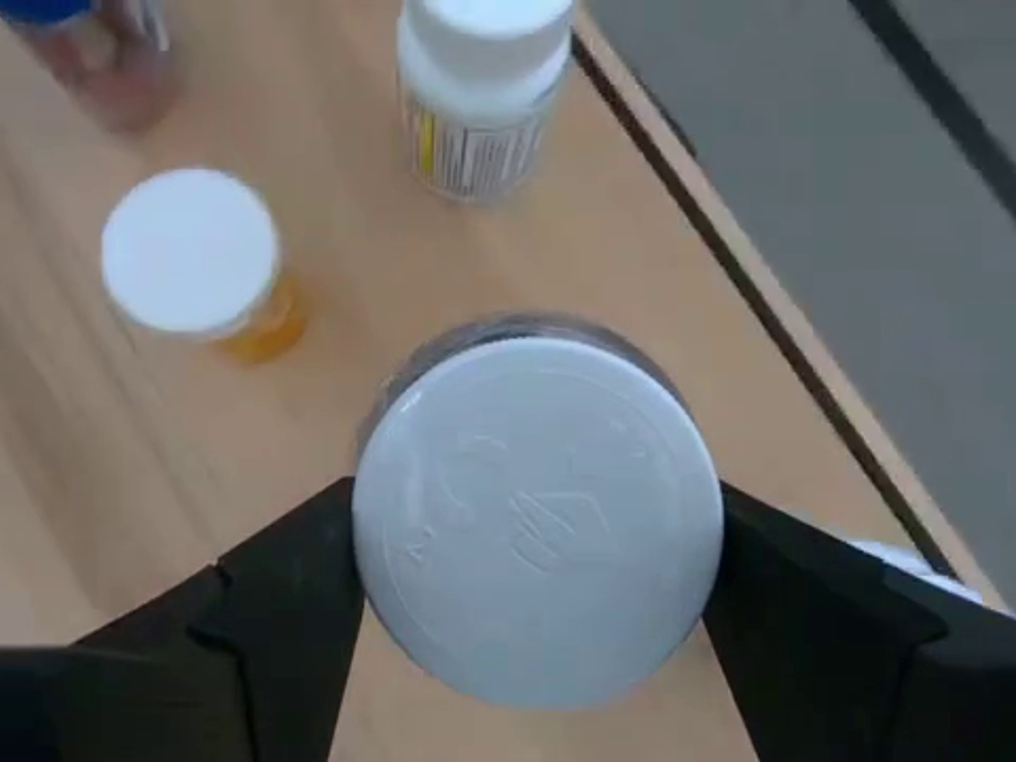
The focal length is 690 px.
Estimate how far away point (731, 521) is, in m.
0.089
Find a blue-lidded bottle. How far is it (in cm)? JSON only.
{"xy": [96, 39], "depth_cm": 20.1}
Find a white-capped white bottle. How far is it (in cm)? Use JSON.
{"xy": [481, 45], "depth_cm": 17.1}
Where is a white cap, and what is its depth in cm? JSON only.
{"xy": [189, 233], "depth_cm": 18.3}
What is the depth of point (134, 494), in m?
0.280
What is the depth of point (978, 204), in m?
1.232
